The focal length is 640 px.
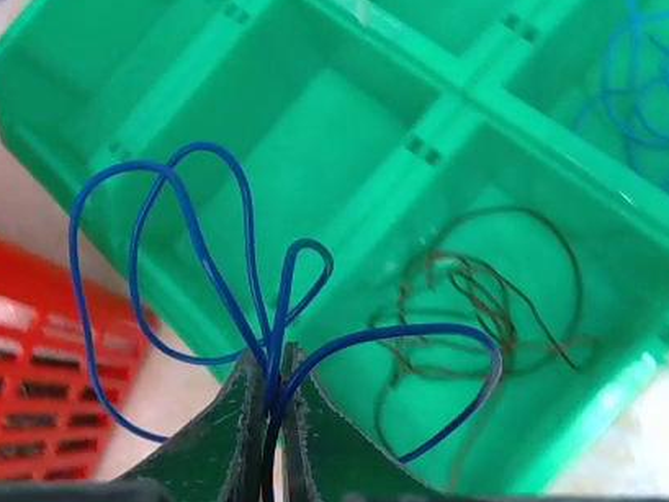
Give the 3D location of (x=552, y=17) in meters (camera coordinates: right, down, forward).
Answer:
(0.087, -0.094, 0.267)

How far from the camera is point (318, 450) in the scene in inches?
3.43

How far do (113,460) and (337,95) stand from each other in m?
0.248

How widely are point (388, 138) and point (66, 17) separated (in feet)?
0.662

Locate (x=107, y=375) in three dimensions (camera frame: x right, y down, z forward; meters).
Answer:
(-0.120, 0.066, 0.328)

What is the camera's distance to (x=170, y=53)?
0.414 metres

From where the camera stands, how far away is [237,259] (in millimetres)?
366

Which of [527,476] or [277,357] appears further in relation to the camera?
[527,476]

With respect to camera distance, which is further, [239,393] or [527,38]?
[527,38]

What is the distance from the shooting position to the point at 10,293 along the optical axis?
23.8 cm

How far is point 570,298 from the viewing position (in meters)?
0.314

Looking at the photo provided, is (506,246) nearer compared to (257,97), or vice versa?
(506,246)

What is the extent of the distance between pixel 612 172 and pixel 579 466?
14.0cm

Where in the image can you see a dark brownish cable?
(458, 282)

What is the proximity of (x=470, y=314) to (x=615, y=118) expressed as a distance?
0.395 ft

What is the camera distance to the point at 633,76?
0.329 metres

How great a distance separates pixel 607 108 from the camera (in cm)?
32.9

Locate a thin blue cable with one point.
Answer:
(409, 331)

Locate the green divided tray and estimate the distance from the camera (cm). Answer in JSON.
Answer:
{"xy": [264, 25], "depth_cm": 32.0}

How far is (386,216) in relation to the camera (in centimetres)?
26.9
